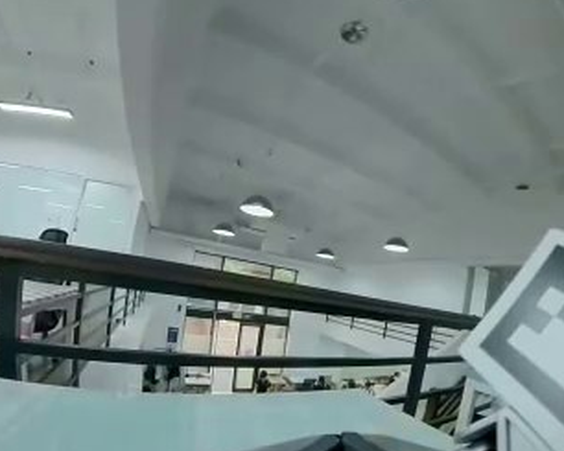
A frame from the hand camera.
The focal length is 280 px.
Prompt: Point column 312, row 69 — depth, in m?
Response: 3.186

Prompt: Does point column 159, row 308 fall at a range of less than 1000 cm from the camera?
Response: yes

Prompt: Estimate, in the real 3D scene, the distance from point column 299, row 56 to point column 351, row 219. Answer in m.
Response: 4.164

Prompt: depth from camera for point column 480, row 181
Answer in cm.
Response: 426.6

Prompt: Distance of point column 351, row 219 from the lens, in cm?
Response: 653.6

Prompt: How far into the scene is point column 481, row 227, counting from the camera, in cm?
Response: 466.3

